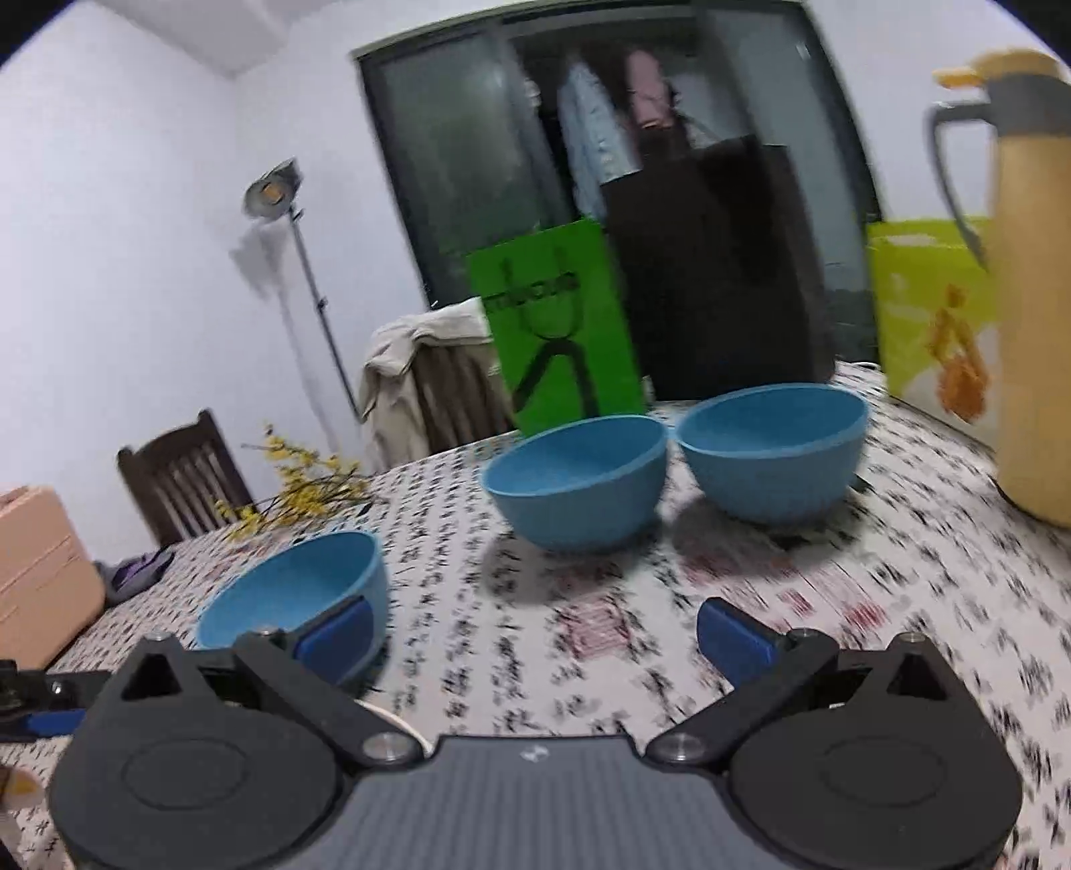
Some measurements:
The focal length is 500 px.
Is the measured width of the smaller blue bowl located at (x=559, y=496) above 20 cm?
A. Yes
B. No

B. No

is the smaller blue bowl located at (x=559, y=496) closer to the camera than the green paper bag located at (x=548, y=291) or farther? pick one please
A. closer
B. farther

A. closer

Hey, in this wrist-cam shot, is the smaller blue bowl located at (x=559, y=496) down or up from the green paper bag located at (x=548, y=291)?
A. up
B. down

B. down

